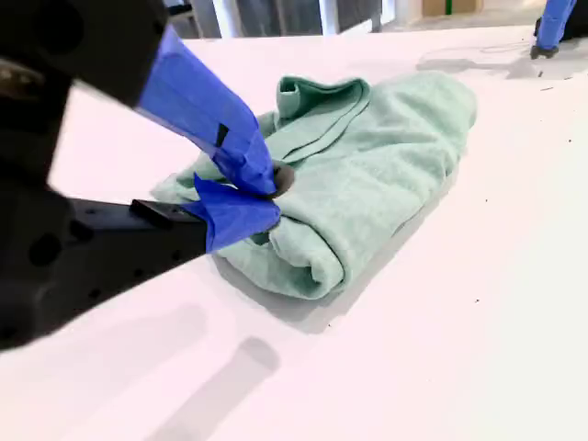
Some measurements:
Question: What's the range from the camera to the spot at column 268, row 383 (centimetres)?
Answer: 13.6 centimetres

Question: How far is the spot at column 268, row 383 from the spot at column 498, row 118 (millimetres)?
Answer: 285 millimetres

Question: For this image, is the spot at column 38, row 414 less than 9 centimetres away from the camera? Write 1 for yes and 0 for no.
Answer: 0

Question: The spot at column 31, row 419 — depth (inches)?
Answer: 5.3 inches

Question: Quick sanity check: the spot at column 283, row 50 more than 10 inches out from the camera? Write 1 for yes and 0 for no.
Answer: 1

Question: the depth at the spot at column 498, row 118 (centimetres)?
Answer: 31.9 centimetres

